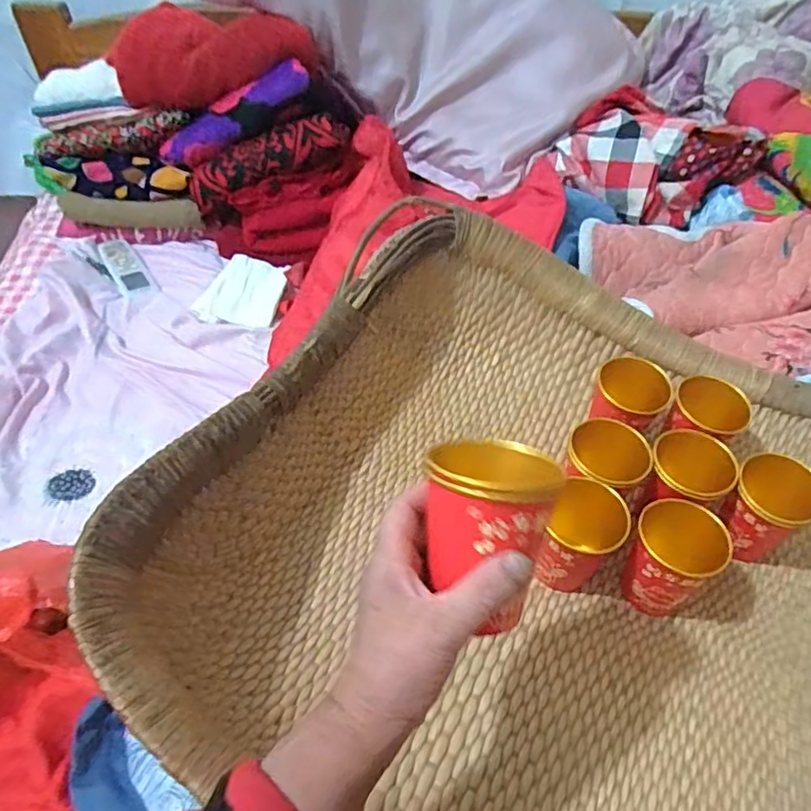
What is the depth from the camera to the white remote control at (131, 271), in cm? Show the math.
Opposite edges: (109, 240), (143, 295)
True size across the view ≈ 10.2 cm
Size in pixels = √((143 − 109)² + (295 − 240)²) = 65 px
Focal length ≈ 600 px
Depth = focal length × true size ÷ size in pixels = 600 × 10.2 ÷ 65 = 94.2 cm
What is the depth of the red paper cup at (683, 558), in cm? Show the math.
Opposite edges: (670, 499), (670, 616)
True size across the view ≈ 9.7 cm
Size in pixels = 616 − 499 = 117 px
Depth = focal length × true size ÷ size in pixels = 600 × 9.7 ÷ 117 = 49.7 cm
